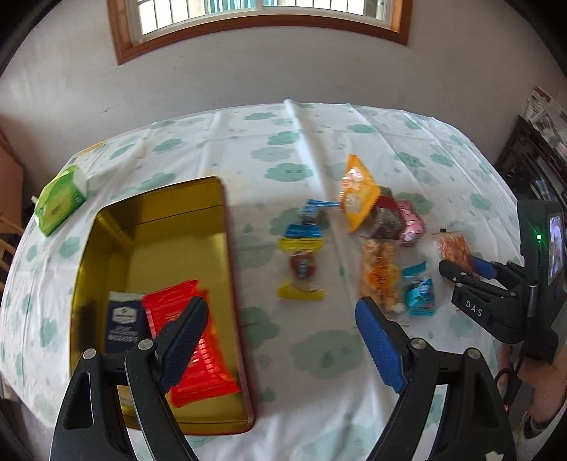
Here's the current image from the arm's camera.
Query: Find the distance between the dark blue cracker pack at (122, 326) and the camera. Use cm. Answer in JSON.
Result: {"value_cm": 15.8}
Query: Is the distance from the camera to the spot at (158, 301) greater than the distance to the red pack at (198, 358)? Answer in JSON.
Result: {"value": true}
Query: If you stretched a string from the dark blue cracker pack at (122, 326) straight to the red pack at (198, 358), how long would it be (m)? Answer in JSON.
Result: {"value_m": 0.088}
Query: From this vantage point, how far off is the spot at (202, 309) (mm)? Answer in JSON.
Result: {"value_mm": 102}
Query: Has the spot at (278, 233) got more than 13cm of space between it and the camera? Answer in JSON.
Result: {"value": true}
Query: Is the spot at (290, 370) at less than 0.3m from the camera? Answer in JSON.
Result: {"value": true}
